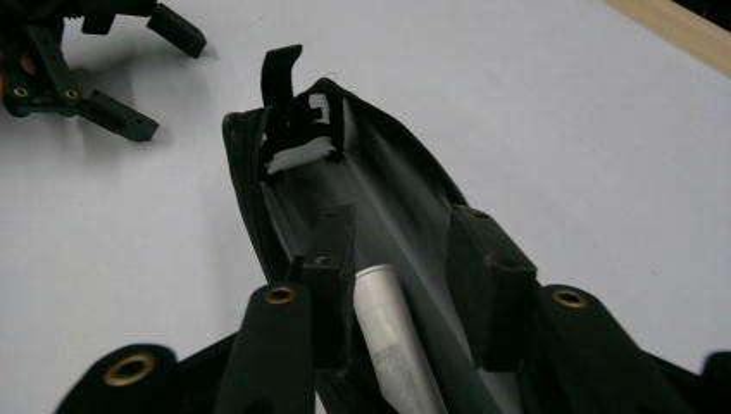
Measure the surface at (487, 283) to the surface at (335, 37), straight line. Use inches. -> 11.6
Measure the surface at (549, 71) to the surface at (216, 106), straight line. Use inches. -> 10.1
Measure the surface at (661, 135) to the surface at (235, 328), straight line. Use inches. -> 11.8
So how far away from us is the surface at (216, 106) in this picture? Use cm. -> 27.8
